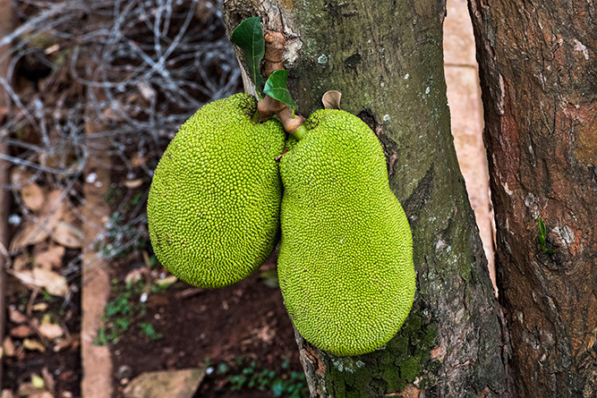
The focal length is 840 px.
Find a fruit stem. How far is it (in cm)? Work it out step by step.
Position in the image: (271, 103)
Opposite edges: (268, 30), (288, 132)
Size in pixels = sqrt((288 - 268)**2 + (132 - 30)**2) = 104 px
Real size ~ 15.4 cm
Distance = focal length * real size / size in pixels = 840 * 15.4 / 104 = 124.4 cm
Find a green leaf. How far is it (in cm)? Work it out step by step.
Position in the image: (251, 46)
Opposite edges: (246, 19), (258, 90)
Size in pixels = sqrt((258 - 246)**2 + (90 - 19)**2) = 72 px
Real size ~ 10.2 cm
Distance = focal length * real size / size in pixels = 840 * 10.2 / 72 = 119.0 cm
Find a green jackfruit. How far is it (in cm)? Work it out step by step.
Position in the image: (344, 239)
Opposite edges: (329, 110), (356, 353)
Size in pixels = sqrt((356 - 329)**2 + (353 - 110)**2) = 244 px
Real size ~ 36.2 cm
Distance = focal length * real size / size in pixels = 840 * 36.2 / 244 = 124.6 cm
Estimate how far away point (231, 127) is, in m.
1.26
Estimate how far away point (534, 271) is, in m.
1.48
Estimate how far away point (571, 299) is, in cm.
145.8
